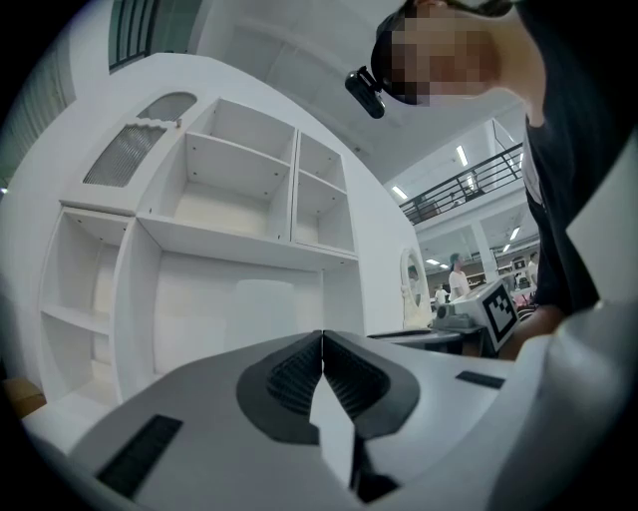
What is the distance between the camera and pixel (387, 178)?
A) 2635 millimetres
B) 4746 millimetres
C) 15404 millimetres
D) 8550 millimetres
B
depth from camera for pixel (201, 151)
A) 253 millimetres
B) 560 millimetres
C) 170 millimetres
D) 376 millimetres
D
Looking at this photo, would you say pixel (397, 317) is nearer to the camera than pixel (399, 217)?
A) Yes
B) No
A
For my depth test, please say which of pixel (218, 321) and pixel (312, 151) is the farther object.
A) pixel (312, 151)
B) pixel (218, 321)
A
